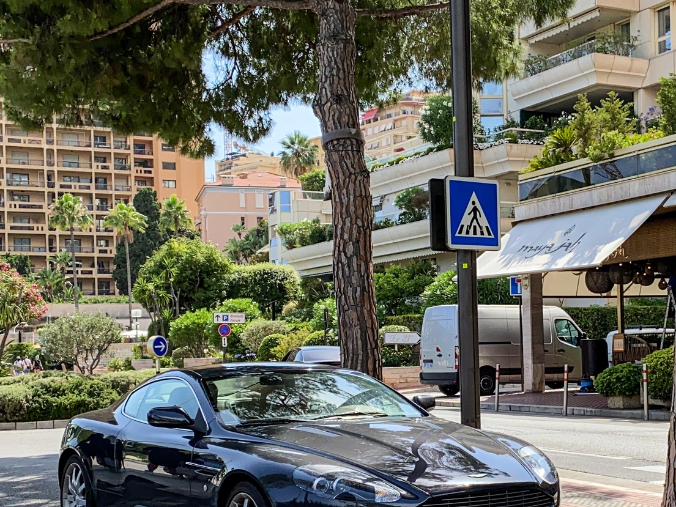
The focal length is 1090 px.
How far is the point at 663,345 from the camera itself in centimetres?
2701

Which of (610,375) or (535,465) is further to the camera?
(610,375)

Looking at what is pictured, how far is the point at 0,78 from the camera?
16.8 m

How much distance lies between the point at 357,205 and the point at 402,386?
17397 mm

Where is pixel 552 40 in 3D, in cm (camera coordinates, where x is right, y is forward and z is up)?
(940, 4760, 930)

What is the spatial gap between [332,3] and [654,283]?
19.2 m

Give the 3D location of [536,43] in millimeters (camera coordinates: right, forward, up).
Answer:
(8790, 48098, 9267)

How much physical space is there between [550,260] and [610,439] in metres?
9.53

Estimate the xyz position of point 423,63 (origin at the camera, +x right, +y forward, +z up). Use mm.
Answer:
(1525, 19453, 3322)

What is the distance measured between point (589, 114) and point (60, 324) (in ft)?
67.2

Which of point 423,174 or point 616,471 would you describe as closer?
point 616,471

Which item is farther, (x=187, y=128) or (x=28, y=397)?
(x=28, y=397)

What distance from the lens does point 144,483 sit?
7.64m

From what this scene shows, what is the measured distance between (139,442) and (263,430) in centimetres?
129

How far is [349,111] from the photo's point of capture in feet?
46.1

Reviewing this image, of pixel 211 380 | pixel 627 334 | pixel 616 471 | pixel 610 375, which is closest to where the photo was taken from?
pixel 211 380

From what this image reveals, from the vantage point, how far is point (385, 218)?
5038 cm

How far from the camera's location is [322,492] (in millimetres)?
5986

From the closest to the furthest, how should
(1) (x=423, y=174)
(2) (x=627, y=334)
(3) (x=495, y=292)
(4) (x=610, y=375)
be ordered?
(4) (x=610, y=375) < (2) (x=627, y=334) < (3) (x=495, y=292) < (1) (x=423, y=174)

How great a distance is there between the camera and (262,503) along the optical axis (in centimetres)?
629

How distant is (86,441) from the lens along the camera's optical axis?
28.3 feet

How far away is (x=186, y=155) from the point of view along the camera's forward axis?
18917mm

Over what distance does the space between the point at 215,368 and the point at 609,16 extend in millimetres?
38908
